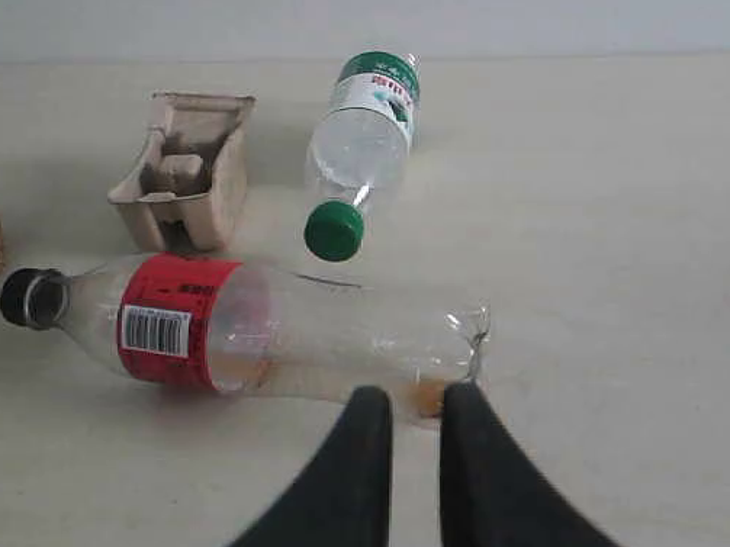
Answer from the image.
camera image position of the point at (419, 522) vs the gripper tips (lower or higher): Lower
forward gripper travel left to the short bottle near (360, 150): 340 mm
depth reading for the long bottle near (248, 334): 350 mm
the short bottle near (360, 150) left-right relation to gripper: Left
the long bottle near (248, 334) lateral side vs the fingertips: Left
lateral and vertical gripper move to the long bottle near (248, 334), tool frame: Left: 80 mm / down: 91 mm
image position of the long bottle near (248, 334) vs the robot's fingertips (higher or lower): Higher
